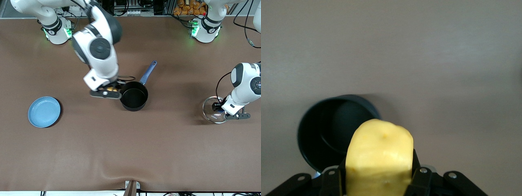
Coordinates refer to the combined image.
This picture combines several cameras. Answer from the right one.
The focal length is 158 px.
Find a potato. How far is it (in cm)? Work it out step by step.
Location: (379, 159)
Edges: (346, 157), (412, 157)
Apparent size = 412 - 346 = 66 px
Actual size ≈ 5.2 cm
Distance = focal length × actual size / apparent size = 158 × 5.2 / 66 = 12.4 cm
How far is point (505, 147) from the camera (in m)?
0.413
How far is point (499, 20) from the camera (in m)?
0.362
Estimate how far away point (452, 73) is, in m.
0.379
